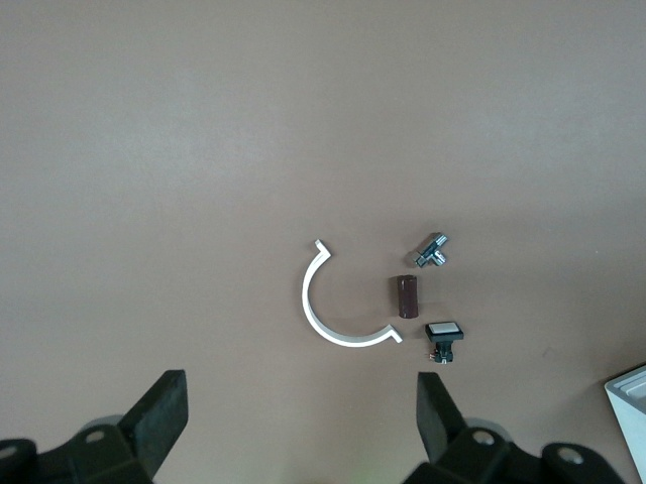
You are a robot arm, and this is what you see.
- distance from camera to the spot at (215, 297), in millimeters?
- 600 mm
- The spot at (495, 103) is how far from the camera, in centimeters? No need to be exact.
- 56 cm
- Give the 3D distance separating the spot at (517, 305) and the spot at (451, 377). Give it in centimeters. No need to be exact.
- 16 cm
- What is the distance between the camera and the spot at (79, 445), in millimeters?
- 101 mm
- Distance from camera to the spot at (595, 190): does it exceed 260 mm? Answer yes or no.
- yes
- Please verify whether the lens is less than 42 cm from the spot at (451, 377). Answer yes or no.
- no
